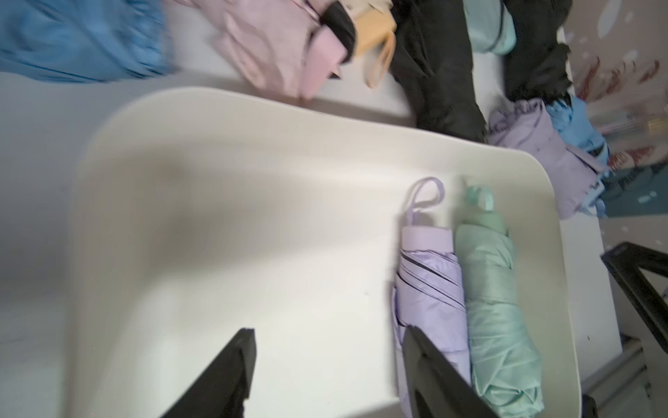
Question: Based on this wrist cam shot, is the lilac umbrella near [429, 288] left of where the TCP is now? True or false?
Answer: False

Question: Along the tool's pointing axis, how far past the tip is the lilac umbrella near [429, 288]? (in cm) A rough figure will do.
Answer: Still 9 cm.

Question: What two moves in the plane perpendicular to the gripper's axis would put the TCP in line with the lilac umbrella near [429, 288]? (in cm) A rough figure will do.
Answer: Move 9 cm to the right and 7 cm down.

